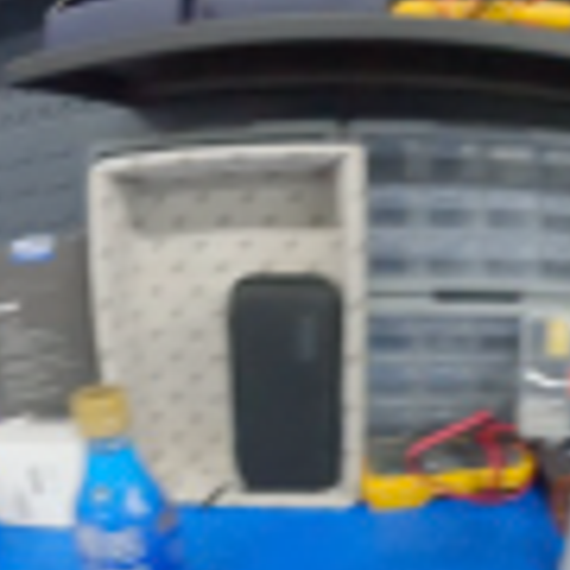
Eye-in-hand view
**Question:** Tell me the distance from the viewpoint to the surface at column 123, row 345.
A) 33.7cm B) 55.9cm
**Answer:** B

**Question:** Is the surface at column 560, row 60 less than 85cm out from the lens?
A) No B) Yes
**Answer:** B

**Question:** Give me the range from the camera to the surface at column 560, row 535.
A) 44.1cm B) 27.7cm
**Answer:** A

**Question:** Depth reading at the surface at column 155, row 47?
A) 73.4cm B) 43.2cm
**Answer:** B

